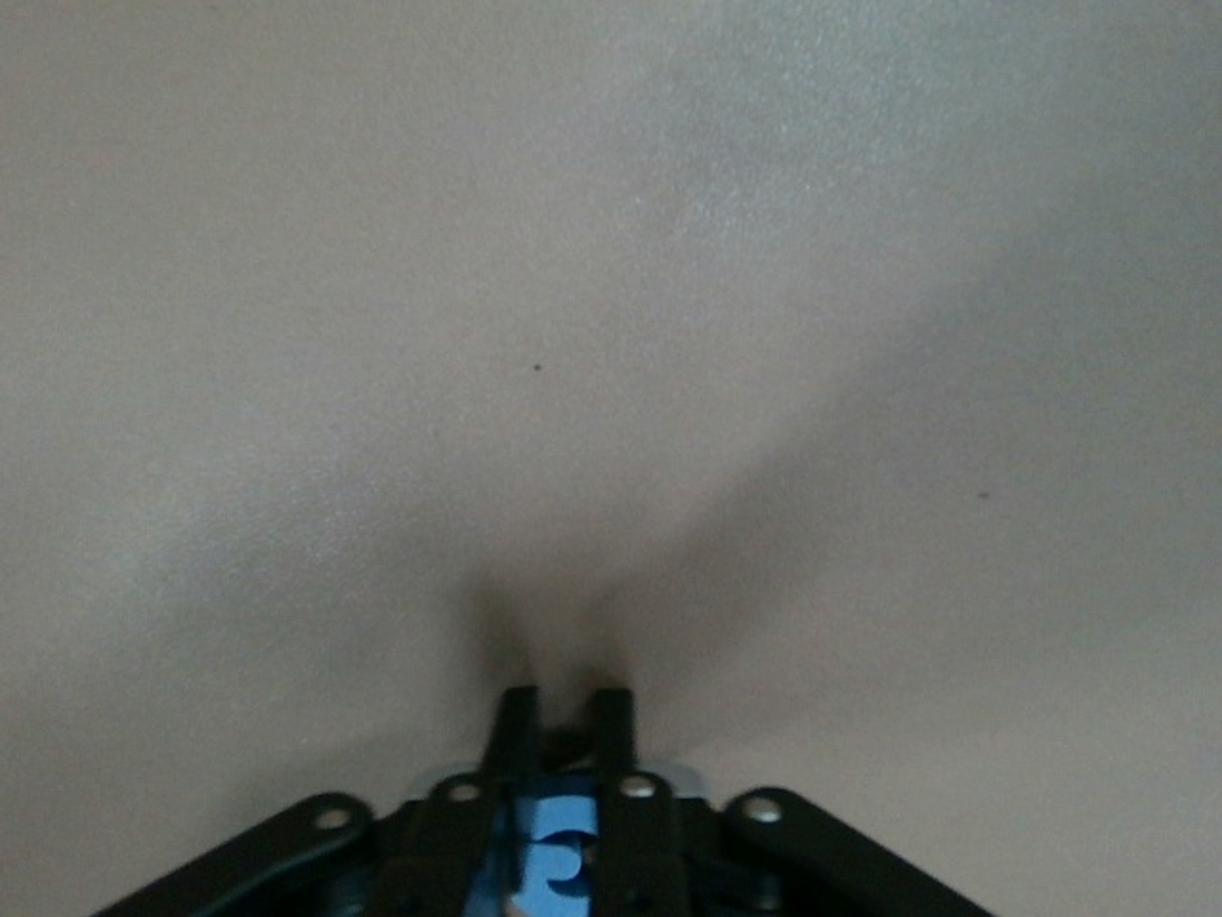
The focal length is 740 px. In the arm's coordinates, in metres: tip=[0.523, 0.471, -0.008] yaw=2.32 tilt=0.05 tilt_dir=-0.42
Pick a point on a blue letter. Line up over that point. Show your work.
Blue letter: pixel (554, 860)
Where the gripper would land: (567, 730)
Gap right in the picture ~ 0.000 m
Gap up in the picture ~ -0.016 m
Picture right, in the arm's axes = (cos(yaw), sin(yaw)) = (cos(2.32), sin(2.32)) = (-0.681, 0.732)
Picture up, in the arm's axes = (-sin(yaw), cos(yaw)) = (-0.732, -0.681)
Move = gap right * picture right + gap up * picture up = 0.000 * (-0.681, 0.732) + (-0.016) * (-0.732, -0.681) = (0.012, 0.011) m
New position = tip + move = (0.523, 0.471) + (0.012, 0.011) = (0.535, 0.482) m
Distance to move = sqrt(0.012**2 + 0.011**2) = 0.016 m
Lined up to begin with (within 0.02 m)? 0.016 < 0.02, so yes
